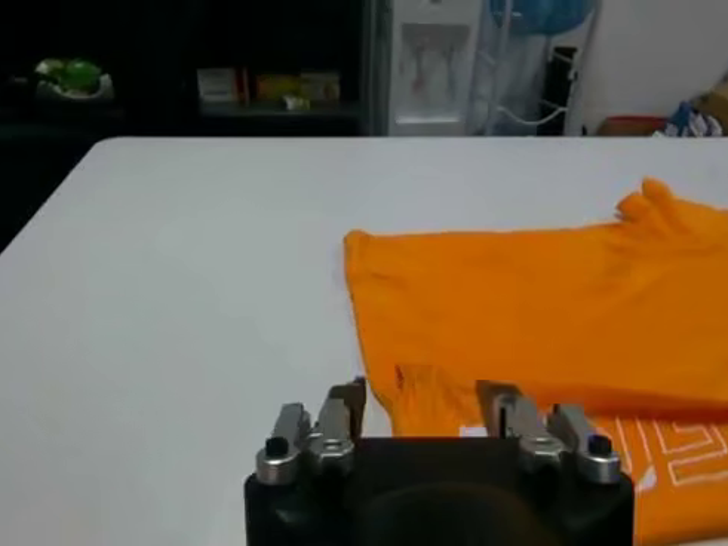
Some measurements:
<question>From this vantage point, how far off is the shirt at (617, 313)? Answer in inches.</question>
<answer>roughly 15 inches</answer>
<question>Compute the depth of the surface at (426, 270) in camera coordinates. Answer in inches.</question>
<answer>roughly 17 inches</answer>
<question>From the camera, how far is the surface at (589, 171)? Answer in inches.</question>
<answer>roughly 25 inches</answer>
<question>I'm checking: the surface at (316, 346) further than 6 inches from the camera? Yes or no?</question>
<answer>yes</answer>
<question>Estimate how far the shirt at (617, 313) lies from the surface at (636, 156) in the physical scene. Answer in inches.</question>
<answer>roughly 16 inches</answer>
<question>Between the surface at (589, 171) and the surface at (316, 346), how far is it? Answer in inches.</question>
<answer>roughly 19 inches</answer>
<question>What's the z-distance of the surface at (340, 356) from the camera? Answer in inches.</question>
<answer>roughly 14 inches</answer>
